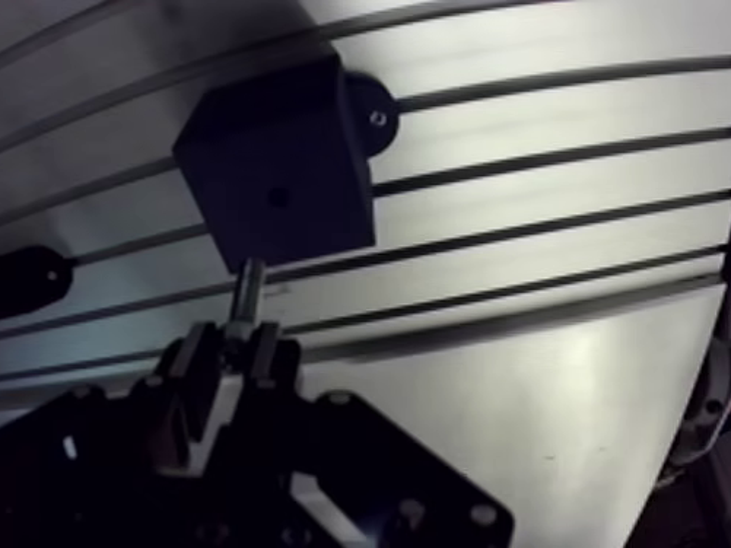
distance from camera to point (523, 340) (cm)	39.7
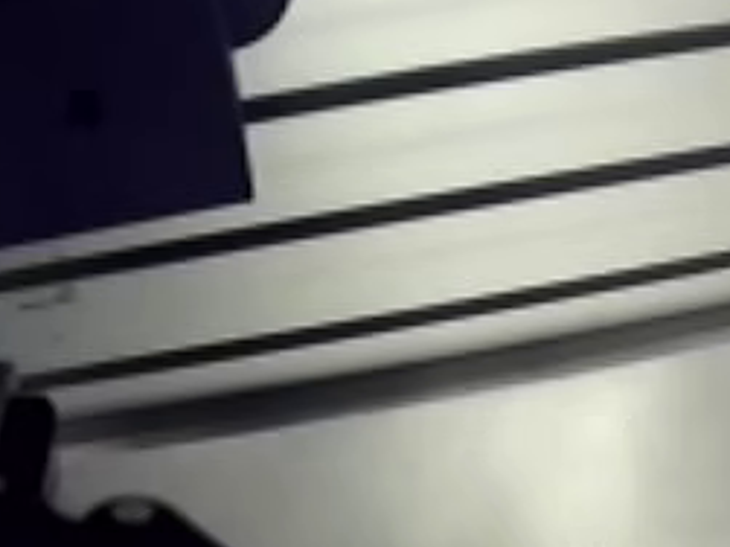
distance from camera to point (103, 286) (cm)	39.1
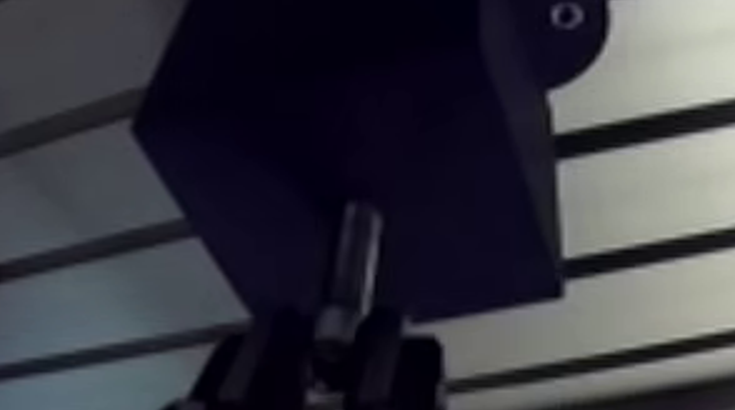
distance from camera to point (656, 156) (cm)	27.4
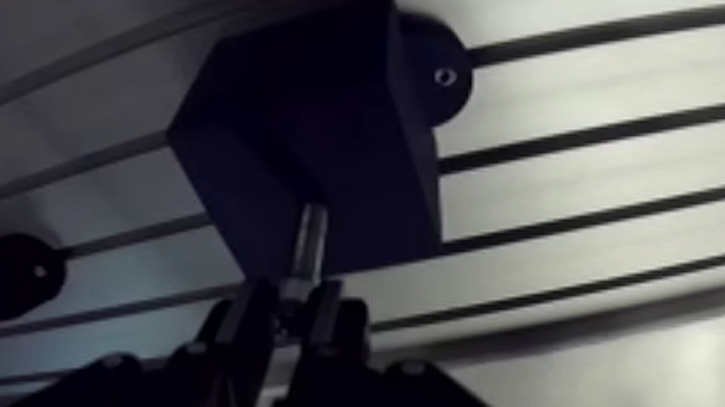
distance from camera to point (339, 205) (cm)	21.9
